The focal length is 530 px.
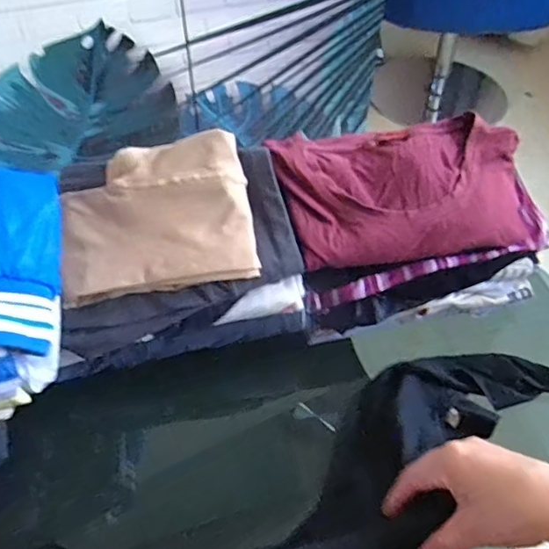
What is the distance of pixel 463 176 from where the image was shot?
1.951 ft

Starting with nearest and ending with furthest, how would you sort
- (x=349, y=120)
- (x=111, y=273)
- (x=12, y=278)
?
(x=12, y=278) → (x=111, y=273) → (x=349, y=120)

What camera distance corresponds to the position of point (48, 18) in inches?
32.43

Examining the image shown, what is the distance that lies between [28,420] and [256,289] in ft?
0.99

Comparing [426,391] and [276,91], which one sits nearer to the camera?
[426,391]

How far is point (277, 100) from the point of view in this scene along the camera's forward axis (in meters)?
1.11

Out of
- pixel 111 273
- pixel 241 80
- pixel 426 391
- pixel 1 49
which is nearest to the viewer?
pixel 111 273

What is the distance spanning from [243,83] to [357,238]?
616mm

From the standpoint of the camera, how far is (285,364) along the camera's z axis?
723 mm

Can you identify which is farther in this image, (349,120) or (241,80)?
(349,120)

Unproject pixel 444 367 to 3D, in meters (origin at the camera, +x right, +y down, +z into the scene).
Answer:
(0.195, 0.107, 0.596)

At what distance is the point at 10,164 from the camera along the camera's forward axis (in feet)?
3.07

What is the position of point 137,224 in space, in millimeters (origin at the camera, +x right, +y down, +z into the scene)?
(-129, -48, 522)

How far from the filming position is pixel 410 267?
0.59m

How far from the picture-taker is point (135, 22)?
884 millimetres

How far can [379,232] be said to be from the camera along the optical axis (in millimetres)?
561

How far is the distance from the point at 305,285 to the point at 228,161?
156 millimetres

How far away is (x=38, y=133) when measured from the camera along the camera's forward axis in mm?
927

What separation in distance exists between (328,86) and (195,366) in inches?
27.96

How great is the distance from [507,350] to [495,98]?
1592 millimetres

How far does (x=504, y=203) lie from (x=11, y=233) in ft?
1.68

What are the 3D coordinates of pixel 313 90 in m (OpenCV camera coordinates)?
(0.084, -0.393, 1.134)

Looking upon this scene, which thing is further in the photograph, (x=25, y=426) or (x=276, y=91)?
(x=276, y=91)
